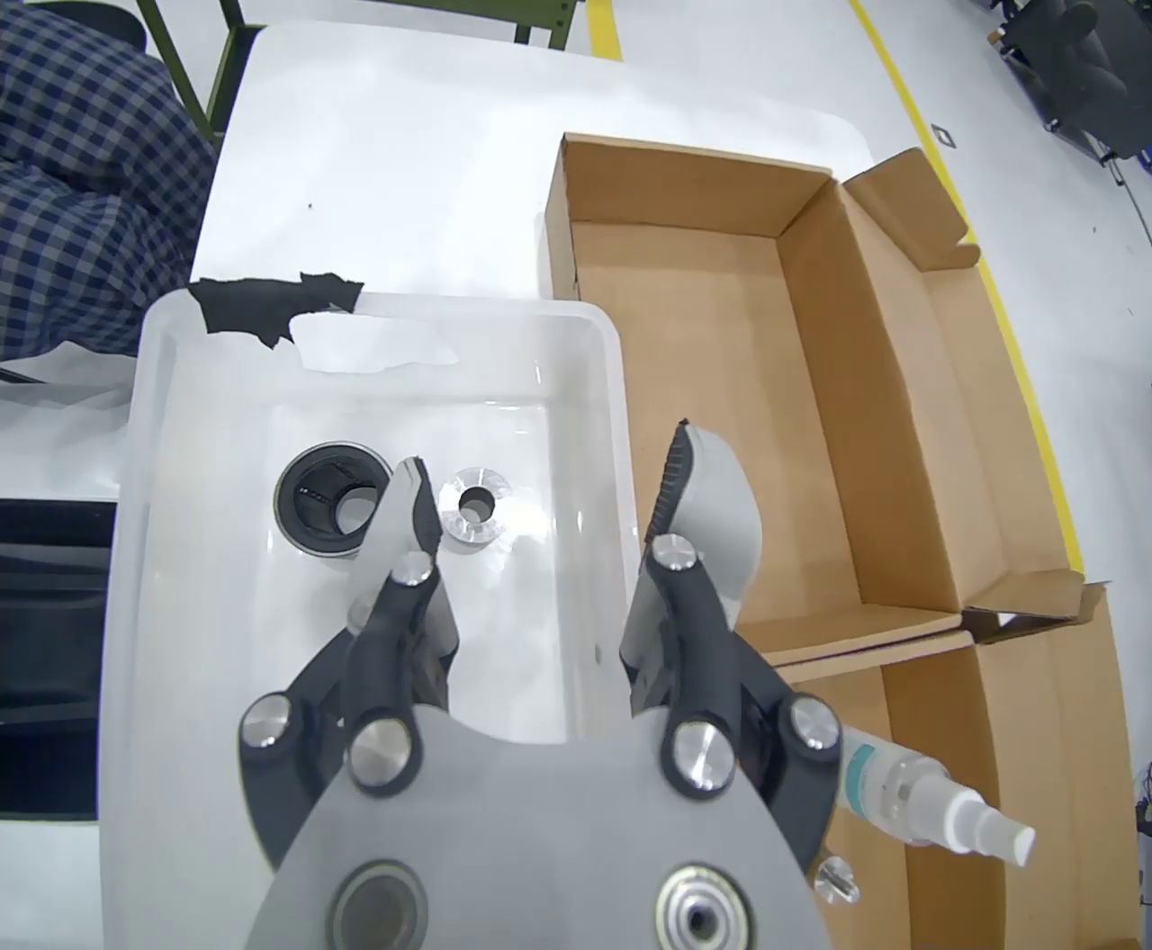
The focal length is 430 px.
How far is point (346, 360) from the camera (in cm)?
22.3
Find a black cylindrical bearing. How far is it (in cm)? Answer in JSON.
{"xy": [326, 510], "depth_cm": 22.7}
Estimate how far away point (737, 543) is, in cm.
9.6
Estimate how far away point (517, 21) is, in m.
0.641
